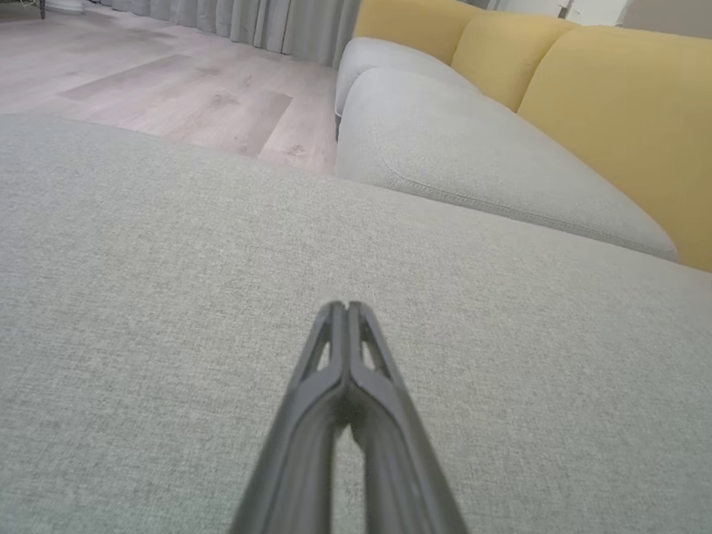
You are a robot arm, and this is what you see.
(1) Which one is farther, camera-wise: the point at (97, 35) or the point at (160, 533)?
Solution: point at (97, 35)
(2) camera distance: the point at (59, 382) less than the point at (598, 11)?
Solution: Yes
(3) Camera-wise, the point at (14, 454) or the point at (411, 25), which is closer?
Solution: point at (14, 454)
(4) Let me know the depth of the point at (214, 62). Report lengths in m. Digits only.
Solution: 2.43
